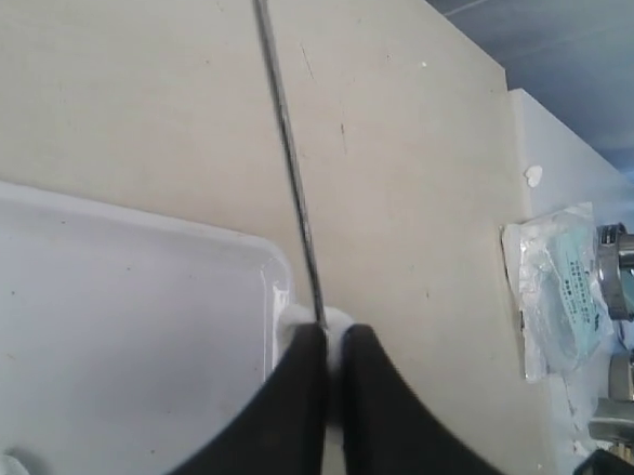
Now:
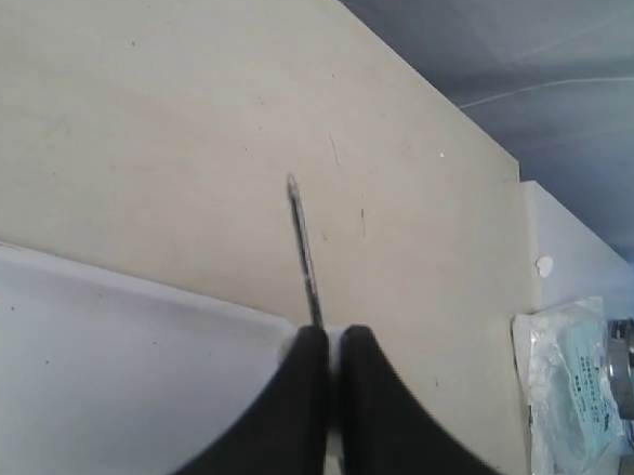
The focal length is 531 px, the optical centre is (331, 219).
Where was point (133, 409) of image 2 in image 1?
[116, 335]
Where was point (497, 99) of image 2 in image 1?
[481, 2]
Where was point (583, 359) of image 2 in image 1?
[573, 264]
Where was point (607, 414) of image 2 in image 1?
[597, 315]
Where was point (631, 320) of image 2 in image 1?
[620, 225]
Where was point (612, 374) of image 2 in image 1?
[602, 278]
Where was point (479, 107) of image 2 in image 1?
[465, 12]
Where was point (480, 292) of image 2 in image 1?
[470, 205]
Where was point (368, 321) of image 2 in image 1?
[355, 239]
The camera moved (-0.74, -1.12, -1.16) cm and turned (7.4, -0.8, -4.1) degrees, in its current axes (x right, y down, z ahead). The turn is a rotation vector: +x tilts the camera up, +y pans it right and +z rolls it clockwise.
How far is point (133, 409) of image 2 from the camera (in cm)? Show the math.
Same point in image 1: (116, 335)
Lens distortion: small
With the camera's turn undone = (116, 335) rotated by (-7.4, 0.8, 4.1) degrees = (107, 392)
Disparity in x = 107 − 133 = -26 px
Pixels from centre = 107 − 331 = -224 px
Depth = (focal length × move right − pixels from centre × move ahead) ÷ disparity = (531 × (-0.74) − (-224) × (-1.16)) ÷ (-26) = (-392.94 − 259.84) ÷ (-26) = -652.78 ÷ (-26) = 25.1 cm
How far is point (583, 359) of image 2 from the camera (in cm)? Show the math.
Same point in image 1: (573, 264)
Lens distortion: small
With the camera's turn undone = (573, 264) rotated by (-7.4, 0.8, 4.1) degrees = (581, 353)
Disparity in y = 353 − 359 = -6 px, too small to triangulate
Depth ≈ 76.8 cm
